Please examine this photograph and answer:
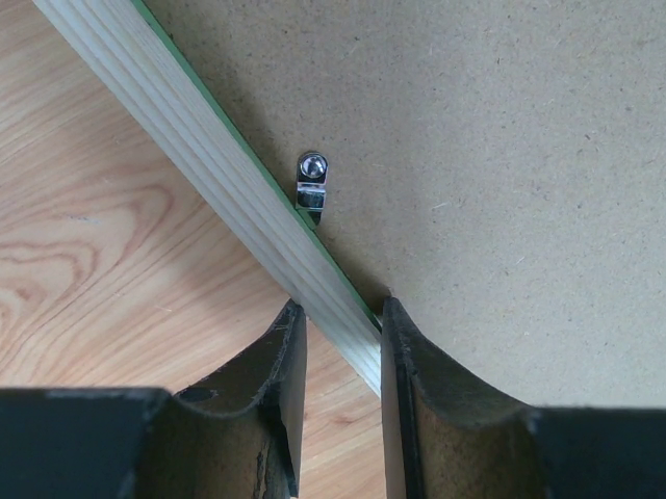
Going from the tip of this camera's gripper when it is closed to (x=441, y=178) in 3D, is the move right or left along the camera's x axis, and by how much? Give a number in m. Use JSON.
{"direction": "right", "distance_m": 0.027}

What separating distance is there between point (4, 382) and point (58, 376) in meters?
0.017

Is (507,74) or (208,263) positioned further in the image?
(208,263)

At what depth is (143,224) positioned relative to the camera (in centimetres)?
13.2

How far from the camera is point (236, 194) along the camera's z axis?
0.119m

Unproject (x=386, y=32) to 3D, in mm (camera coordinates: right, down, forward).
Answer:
(13, -51, 106)

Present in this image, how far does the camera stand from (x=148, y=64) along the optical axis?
0.331 ft

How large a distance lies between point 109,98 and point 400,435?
0.104m

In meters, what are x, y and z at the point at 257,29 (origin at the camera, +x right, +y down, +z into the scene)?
(-0.017, -0.050, 0.104)

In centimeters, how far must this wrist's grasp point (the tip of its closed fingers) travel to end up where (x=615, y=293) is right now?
10.4

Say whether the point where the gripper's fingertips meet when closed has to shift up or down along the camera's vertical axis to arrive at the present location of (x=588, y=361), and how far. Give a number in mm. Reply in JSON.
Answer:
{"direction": "down", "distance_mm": 29}

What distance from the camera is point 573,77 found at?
0.117 m

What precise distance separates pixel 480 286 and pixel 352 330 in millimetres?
48

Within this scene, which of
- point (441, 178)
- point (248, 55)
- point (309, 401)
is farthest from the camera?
point (309, 401)

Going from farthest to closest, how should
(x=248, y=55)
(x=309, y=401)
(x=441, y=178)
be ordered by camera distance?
1. (x=309, y=401)
2. (x=441, y=178)
3. (x=248, y=55)

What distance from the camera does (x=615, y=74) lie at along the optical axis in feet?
0.388

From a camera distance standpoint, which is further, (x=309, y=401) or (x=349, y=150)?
(x=309, y=401)

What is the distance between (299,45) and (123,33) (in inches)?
1.50

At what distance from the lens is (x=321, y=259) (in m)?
0.133

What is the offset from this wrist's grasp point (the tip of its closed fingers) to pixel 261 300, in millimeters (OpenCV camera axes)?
(-28, -1, 5)

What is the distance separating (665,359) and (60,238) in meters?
0.240

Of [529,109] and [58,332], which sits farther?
[58,332]

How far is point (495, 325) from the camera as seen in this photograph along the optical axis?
0.167 metres

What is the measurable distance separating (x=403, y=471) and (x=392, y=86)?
0.088m

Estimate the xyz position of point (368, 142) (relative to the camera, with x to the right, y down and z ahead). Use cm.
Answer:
(1.0, -2.9, 12.2)

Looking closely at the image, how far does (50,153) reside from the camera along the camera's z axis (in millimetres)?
118

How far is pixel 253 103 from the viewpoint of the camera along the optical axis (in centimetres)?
11.3
